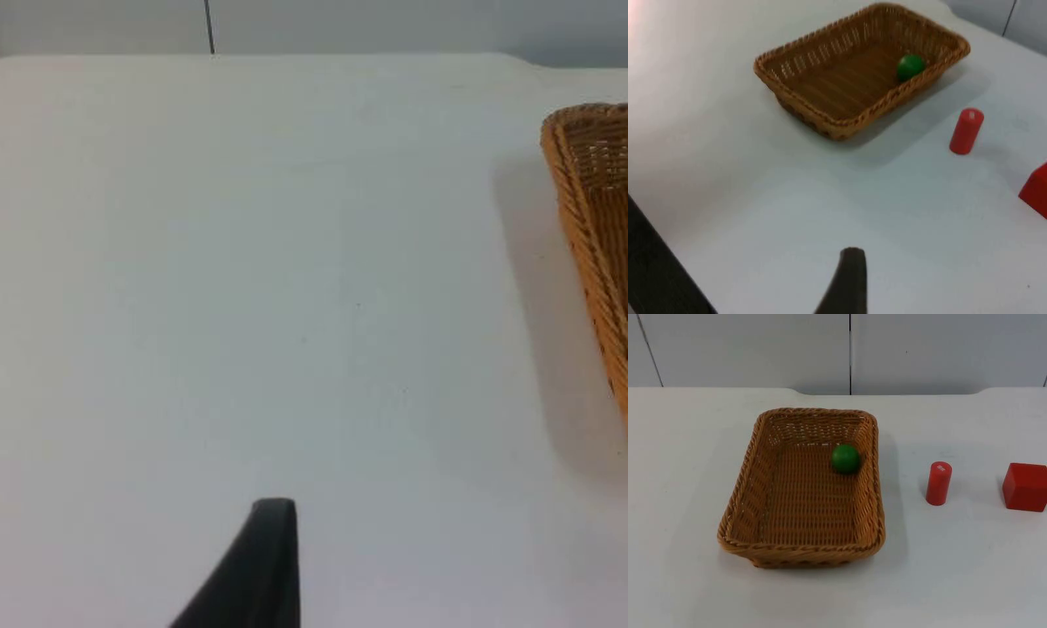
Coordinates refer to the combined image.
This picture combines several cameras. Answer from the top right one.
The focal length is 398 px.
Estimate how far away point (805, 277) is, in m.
0.42
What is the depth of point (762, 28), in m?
0.75
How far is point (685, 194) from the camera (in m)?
0.49
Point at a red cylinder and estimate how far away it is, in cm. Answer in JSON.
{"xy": [966, 131], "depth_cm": 50.6}
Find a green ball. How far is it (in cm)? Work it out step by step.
Pixel: (910, 65)
Opposite edges: (897, 73), (921, 58)
Size in the image = √((921 - 897)² + (73 - 58)²) = 28 px
Real size ≈ 4.1 cm
Depth = focal length · real size / size in the image = 398 · 4.1 / 28 = 58.3 cm
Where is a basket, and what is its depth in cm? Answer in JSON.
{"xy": [817, 121], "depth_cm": 49.8}
